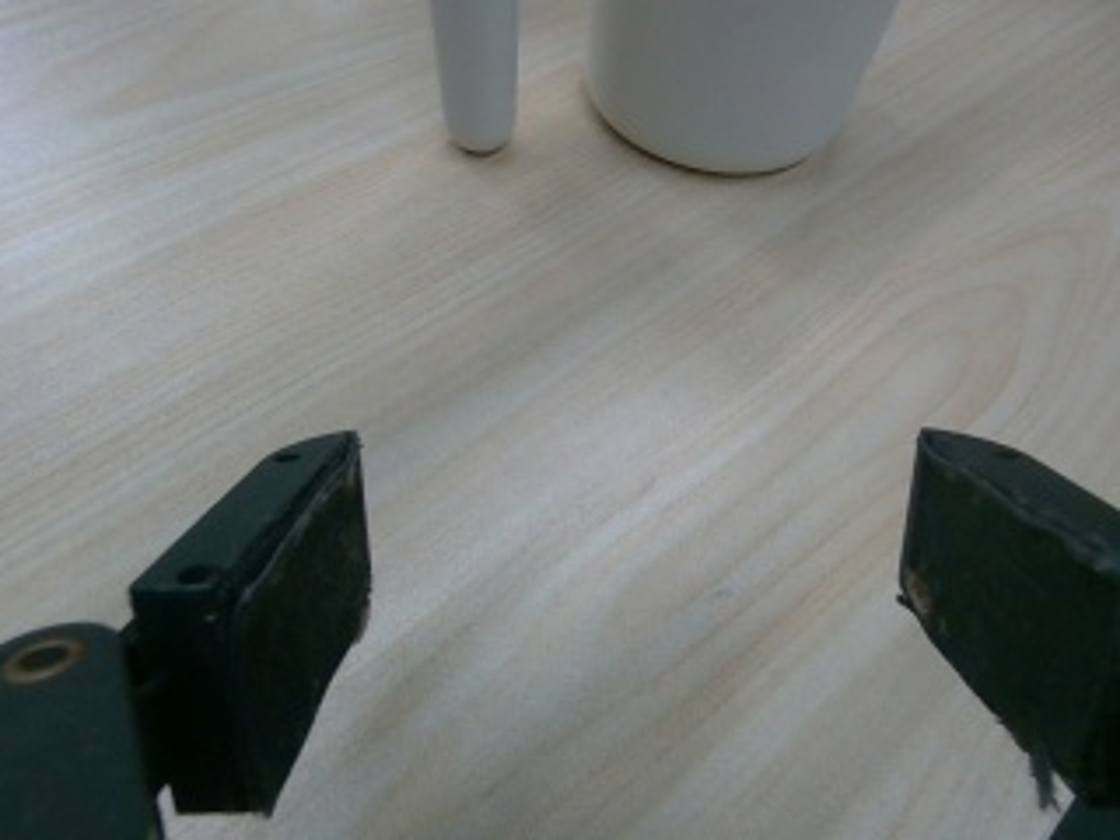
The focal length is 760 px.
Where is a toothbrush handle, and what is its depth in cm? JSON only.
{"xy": [474, 68], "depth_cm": 16.9}
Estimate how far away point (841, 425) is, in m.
0.155
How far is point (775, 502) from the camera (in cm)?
14.3
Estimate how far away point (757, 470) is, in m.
0.147
